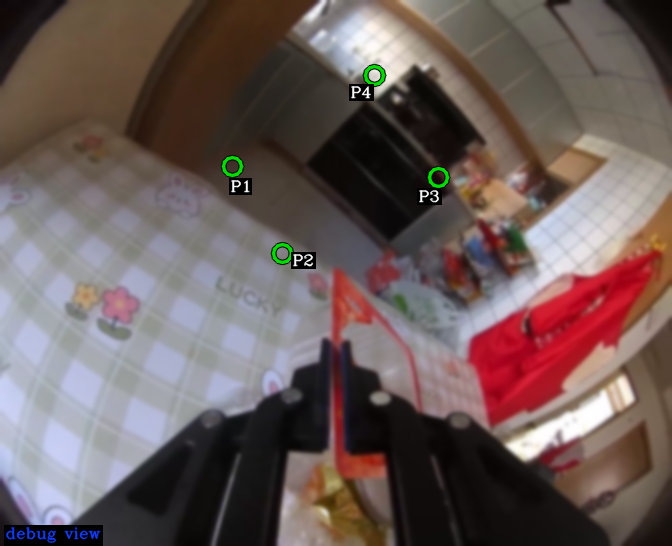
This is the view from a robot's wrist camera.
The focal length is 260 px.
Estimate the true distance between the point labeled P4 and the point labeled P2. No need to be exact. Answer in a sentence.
The distance is about 223 cm.
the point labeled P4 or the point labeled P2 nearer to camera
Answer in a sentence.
The point labeled P2 is nearer.
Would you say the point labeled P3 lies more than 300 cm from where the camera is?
No.
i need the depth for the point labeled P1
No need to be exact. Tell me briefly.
Roughly 127 cm.
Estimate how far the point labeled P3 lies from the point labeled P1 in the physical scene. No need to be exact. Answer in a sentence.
I'd say 141 cm.
